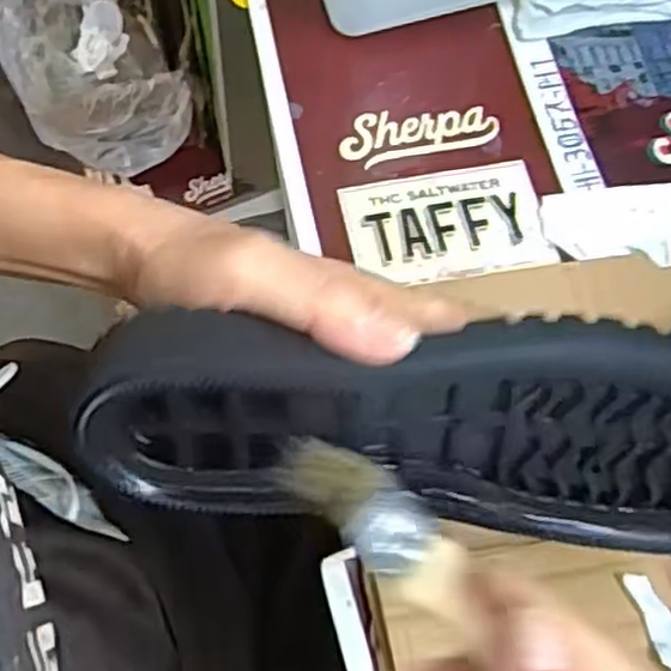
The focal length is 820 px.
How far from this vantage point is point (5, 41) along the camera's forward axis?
108.8 centimetres

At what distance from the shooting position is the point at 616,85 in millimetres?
486

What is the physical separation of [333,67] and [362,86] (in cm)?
2.1

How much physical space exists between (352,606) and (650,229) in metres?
0.245

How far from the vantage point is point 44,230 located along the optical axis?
29.4 centimetres

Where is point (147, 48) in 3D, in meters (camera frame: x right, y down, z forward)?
(-0.289, -0.444, 1.205)

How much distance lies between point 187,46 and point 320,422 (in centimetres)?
90.6

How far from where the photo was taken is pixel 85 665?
0.338m

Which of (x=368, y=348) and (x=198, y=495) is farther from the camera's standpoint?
(x=198, y=495)

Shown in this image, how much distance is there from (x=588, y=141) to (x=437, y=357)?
0.282m

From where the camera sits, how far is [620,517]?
30.5 centimetres

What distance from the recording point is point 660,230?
1.455 ft

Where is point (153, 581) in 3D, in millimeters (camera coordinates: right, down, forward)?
(-81, 109, 368)

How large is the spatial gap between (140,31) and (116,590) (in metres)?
1.056

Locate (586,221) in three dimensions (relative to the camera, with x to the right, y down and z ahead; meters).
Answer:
(0.132, -0.062, 0.446)

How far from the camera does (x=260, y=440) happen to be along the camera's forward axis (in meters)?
0.269

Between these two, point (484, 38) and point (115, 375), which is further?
point (484, 38)

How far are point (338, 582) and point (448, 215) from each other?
0.197 metres

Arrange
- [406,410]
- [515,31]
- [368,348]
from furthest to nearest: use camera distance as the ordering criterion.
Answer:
[515,31], [406,410], [368,348]

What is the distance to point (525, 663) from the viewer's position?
20.9cm

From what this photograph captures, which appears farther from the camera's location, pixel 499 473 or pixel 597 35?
pixel 597 35

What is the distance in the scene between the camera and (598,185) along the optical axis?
0.458 meters

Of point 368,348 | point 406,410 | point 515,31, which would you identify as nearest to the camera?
point 368,348
